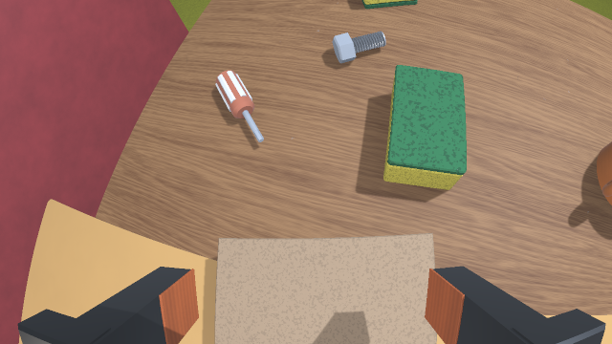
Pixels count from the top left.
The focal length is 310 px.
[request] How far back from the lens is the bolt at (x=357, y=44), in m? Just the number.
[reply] 0.274
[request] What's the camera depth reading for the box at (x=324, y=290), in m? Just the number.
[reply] 0.174
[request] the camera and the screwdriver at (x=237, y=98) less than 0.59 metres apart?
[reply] Yes.
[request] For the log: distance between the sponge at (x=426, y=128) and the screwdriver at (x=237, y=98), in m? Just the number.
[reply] 0.160
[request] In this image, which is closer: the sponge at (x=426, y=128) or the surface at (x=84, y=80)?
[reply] sponge at (x=426, y=128)
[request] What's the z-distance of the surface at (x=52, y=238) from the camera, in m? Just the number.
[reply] 0.269
